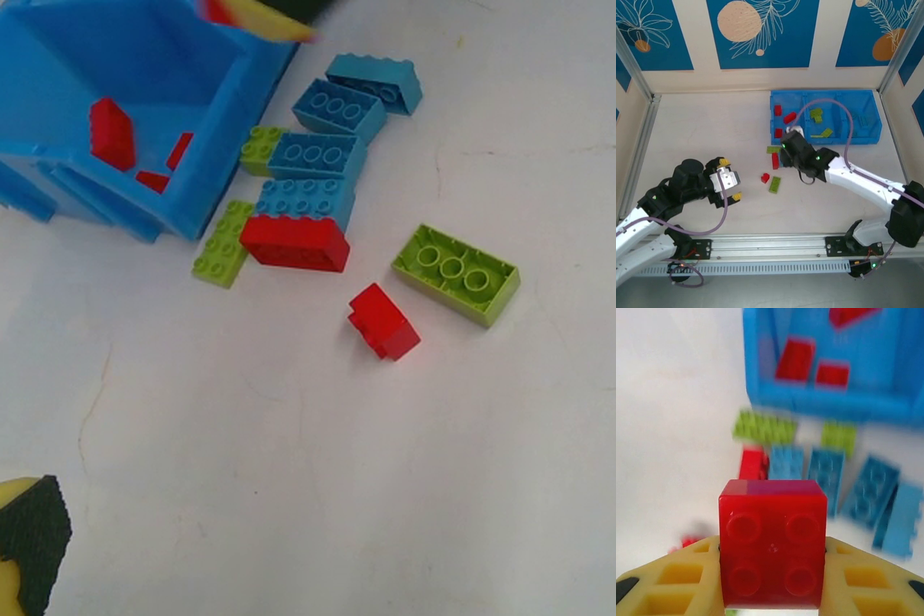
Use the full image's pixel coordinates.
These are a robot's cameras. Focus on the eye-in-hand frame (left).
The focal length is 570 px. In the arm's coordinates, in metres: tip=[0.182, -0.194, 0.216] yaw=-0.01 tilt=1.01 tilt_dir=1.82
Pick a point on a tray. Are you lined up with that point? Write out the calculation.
Tray: at (217, 137)
Where the gripper would land, going straight down: (511, 572)
Offset right in the picture ≈ -0.151 m
Offset up in the picture ≈ 0.274 m
Picture right, in the arm's axes = (cos(yaw), sin(yaw)) = (cos(-0.01), sin(-0.01)) = (1.000, -0.010)
Picture up, in the arm's axes = (-sin(yaw), cos(yaw)) = (0.010, 1.000)
Move = offset right * picture right + offset up * picture up = -0.151 * (1.000, -0.010) + 0.274 * (0.010, 1.000) = (-0.148, 0.276) m
Goal = tip + move = (0.182, -0.194) + (-0.148, 0.276) = (0.034, 0.082) m
Length of the move = sqrt((-0.148)^2 + 0.276^2) = 0.313 m
Lined up (within 0.02 m)? 0.313 >= 0.02, so no
